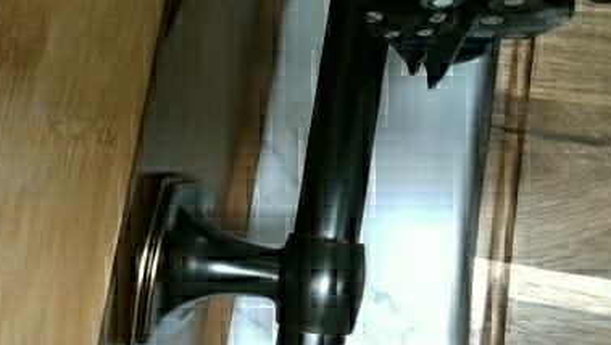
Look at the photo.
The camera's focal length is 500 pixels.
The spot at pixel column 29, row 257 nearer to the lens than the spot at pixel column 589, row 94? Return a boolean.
True
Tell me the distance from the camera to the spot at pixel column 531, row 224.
Roughly 20.9 centimeters.
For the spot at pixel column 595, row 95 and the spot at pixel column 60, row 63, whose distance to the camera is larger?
Farther: the spot at pixel column 595, row 95
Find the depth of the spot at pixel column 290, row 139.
Roughly 23.0 centimeters.
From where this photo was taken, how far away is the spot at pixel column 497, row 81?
Estimated at 21.7 centimeters.
